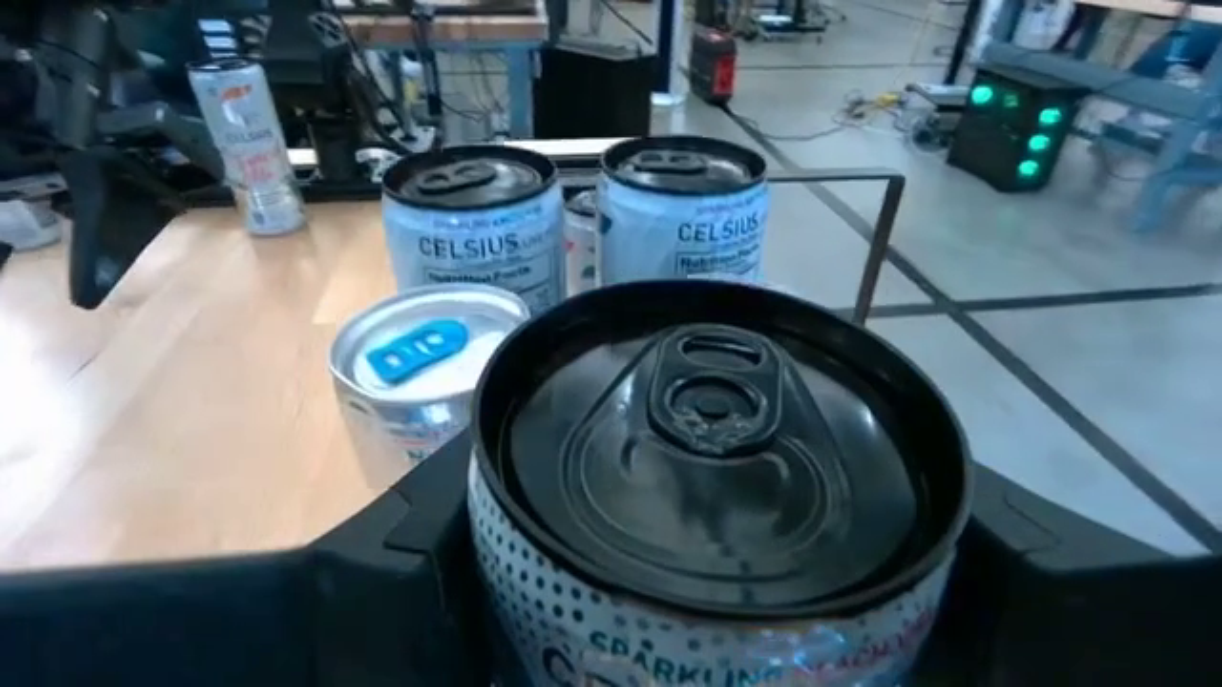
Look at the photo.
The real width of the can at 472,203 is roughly 53 mm.
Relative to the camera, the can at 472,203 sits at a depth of 178 mm.
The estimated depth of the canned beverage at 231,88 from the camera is 535 mm.
